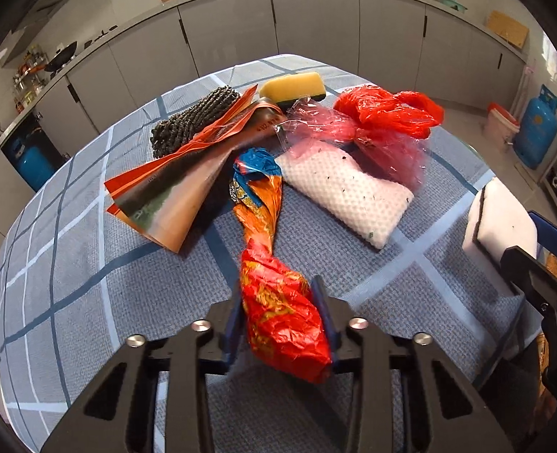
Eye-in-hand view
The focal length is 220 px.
How much farther into the scene does the point at 431,135 lie than the point at 319,185 (centimeters)?
=> 4.2 centimeters
How much farther into the scene does the point at 461,178 lie than the point at 351,271 (centimeters)?
=> 2.7 centimeters
How much farther into the scene does the point at 157,263 lie than the point at 412,310 (centimeters)?
=> 3.7 centimeters
Checking: how far is the point at 385,68 from my camera right now (centimeters)?
=> 90.1 centimeters
If I drew a straight line from the point at 319,185 to the point at 431,135, how long would it be (centimeters)?
=> 16.6 centimeters
How far does the point at 412,310 sit from the point at 351,271 (centimeters)?
=> 4.6 centimeters
